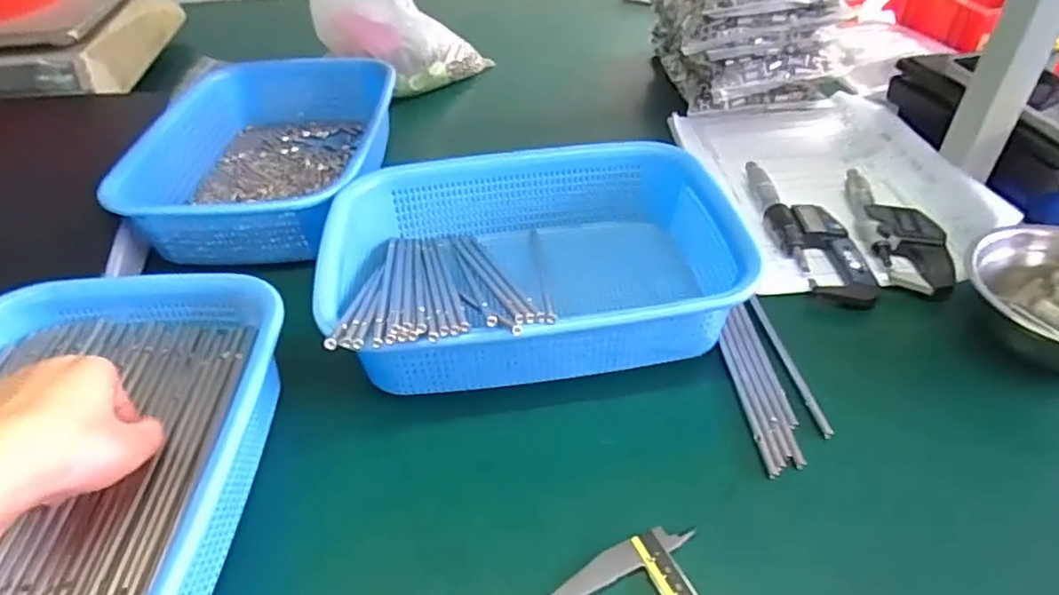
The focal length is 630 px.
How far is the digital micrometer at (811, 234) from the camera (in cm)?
52.7
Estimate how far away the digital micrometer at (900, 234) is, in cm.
51.8
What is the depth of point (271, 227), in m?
0.574
